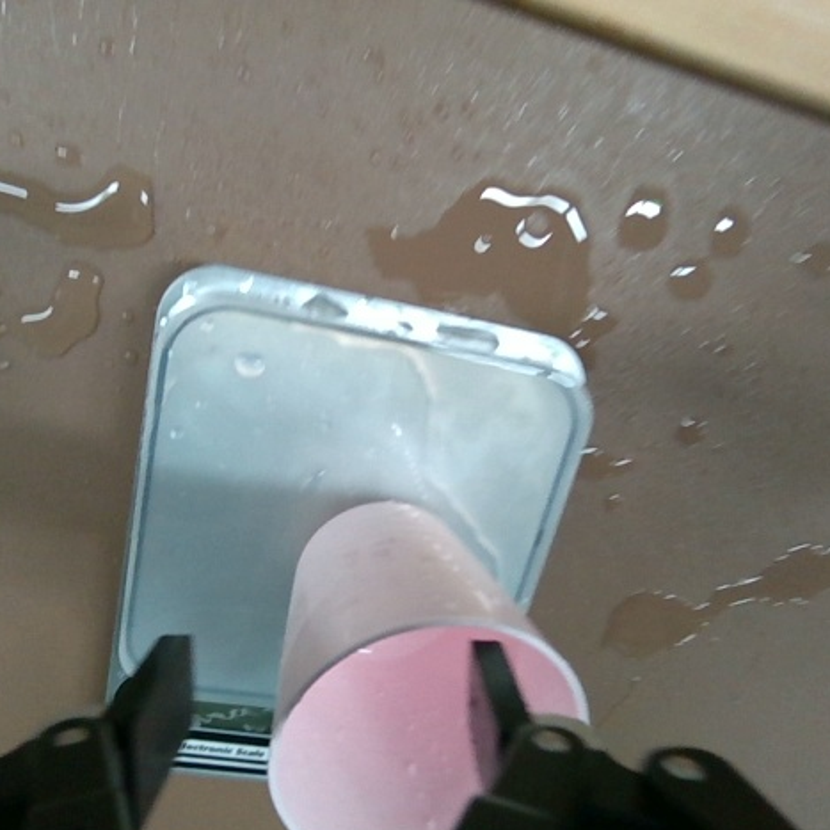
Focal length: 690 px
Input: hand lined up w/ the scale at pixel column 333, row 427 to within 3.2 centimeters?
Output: no
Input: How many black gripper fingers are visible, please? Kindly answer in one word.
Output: Two
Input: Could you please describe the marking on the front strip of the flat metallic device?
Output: The strip has printed lettering that appears to read "Electronic Scale", with its start partly cut off.
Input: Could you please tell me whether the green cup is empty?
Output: The cup is actually pink rather than green, and it looks empty apart from some droplets.
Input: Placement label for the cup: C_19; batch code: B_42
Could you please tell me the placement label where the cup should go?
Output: It should go to C_19.
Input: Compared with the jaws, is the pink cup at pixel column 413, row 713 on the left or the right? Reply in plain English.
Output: Right, that's it.
